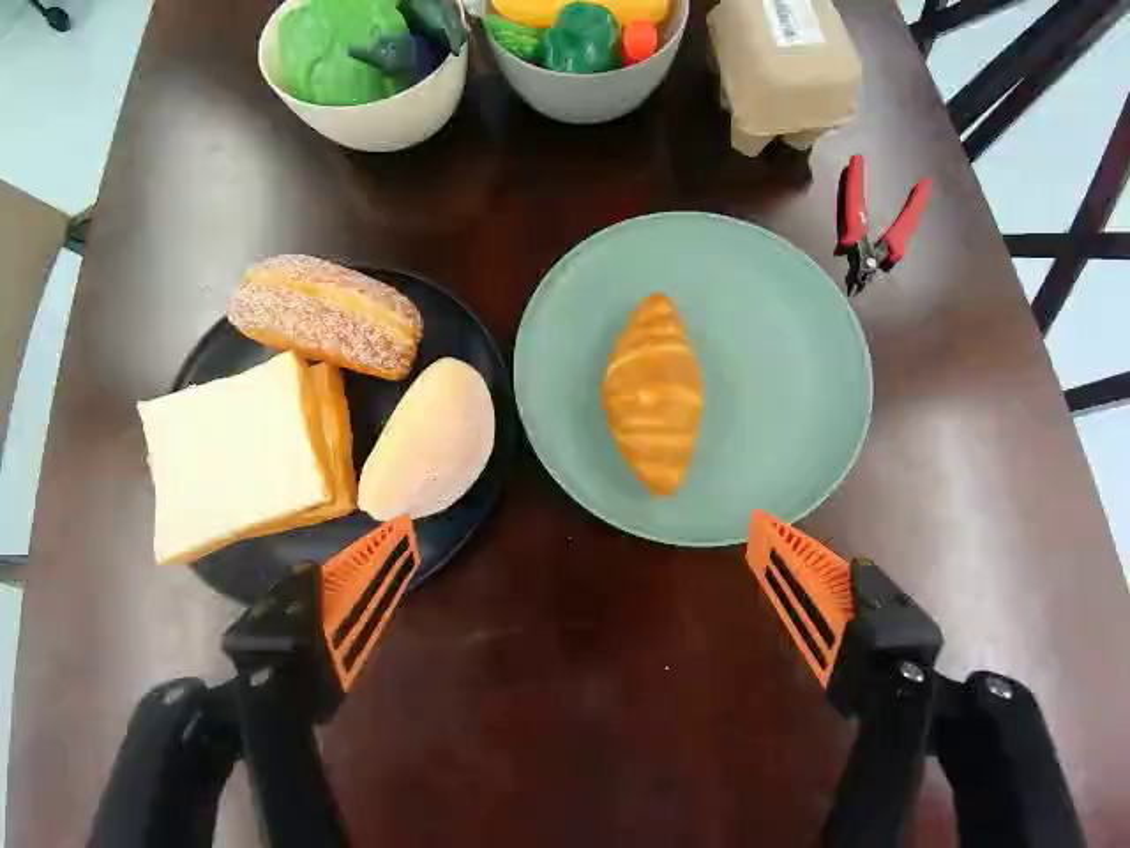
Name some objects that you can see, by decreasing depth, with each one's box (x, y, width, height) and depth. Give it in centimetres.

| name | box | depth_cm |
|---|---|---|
| red wire cutter | [837, 154, 95, 143] | 33.7 |
| white bowl | [258, 0, 212, 152] | 33.4 |
| white bowl | [487, 0, 202, 124] | 33.3 |
| green toy pepper | [484, 14, 58, 50] | 32.7 |
| green plate | [514, 212, 358, 334] | 31.9 |
| green toy pepper | [544, 2, 76, 72] | 31.4 |
| cardboard egg carton | [706, 0, 156, 157] | 30.9 |
| green toy pepper | [277, 0, 131, 106] | 29.4 |
| black plate | [173, 267, 346, 337] | 28.0 |
| orange croissant | [602, 293, 101, 202] | 27.1 |
| sugar-coated bread roll | [228, 254, 194, 126] | 27.0 |
| white bread slice | [138, 352, 196, 212] | 27.0 |
| sugar-coated bread roll | [358, 359, 136, 160] | 25.9 |

